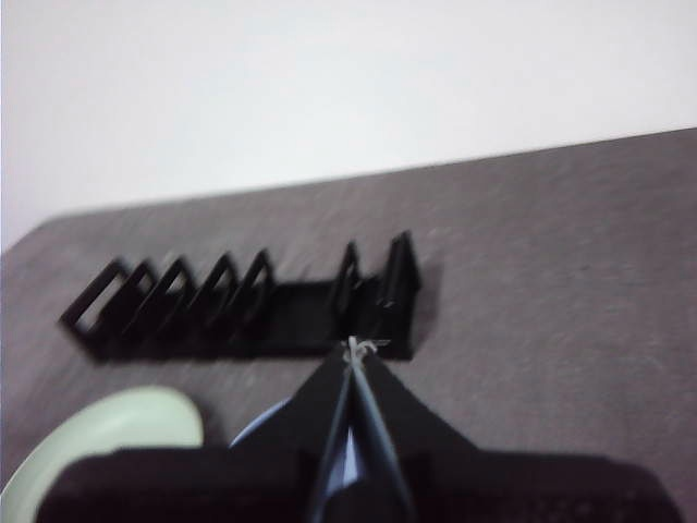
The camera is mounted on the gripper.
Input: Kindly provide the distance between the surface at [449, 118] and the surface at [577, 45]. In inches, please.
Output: 7.5 in
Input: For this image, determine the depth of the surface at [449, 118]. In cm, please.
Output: 74.6 cm
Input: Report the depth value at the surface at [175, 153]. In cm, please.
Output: 89.6 cm
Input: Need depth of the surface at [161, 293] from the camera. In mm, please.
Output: 583 mm
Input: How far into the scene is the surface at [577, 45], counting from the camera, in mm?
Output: 647 mm
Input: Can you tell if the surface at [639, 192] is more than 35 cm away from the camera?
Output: Yes
